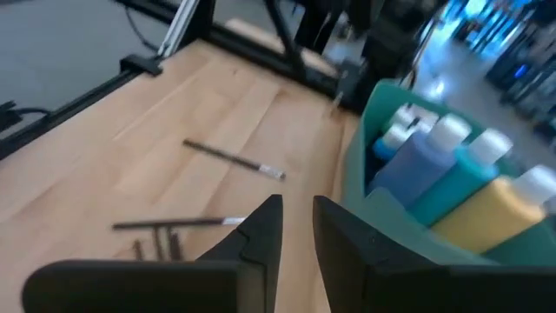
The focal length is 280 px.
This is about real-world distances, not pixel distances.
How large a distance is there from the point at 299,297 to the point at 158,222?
15.6 cm

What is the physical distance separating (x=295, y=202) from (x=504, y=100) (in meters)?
4.810

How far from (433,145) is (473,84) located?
4.630 m

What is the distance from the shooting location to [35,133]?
301 millimetres

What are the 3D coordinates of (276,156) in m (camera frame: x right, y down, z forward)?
(0.002, -0.002, 0.400)

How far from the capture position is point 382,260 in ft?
0.194

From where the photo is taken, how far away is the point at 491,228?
0.261m

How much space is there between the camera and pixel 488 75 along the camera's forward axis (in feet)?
14.158

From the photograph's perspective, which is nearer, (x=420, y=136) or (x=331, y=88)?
(x=420, y=136)

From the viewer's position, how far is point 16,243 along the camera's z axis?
228 mm

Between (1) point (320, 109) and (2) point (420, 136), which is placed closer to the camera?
(2) point (420, 136)

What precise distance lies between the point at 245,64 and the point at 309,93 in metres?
0.139

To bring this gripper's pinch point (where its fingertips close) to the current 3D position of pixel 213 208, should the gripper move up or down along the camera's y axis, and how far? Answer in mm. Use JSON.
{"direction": "down", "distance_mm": 36}

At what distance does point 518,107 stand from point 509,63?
68.4cm

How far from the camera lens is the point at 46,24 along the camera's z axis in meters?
1.788

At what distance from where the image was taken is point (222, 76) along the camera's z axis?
502mm

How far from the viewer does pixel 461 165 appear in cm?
28.0

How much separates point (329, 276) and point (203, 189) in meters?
0.260

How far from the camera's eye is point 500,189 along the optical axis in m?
0.277

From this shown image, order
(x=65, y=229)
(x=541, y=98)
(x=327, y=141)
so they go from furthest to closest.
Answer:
(x=541, y=98) → (x=327, y=141) → (x=65, y=229)

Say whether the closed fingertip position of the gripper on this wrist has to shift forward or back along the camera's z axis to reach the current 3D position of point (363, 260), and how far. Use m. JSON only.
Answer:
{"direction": "back", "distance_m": 0.049}

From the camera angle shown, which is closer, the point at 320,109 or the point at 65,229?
the point at 65,229

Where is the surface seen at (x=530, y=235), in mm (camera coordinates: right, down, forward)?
(258, 77, 282)

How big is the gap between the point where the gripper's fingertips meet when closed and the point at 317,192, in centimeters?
27.3

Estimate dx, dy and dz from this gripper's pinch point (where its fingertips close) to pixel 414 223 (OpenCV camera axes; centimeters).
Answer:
(9.7, 3.2, 10.8)

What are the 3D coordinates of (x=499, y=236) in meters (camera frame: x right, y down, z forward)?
(0.209, 0.072, 0.259)

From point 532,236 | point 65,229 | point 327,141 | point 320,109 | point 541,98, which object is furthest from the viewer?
point 541,98
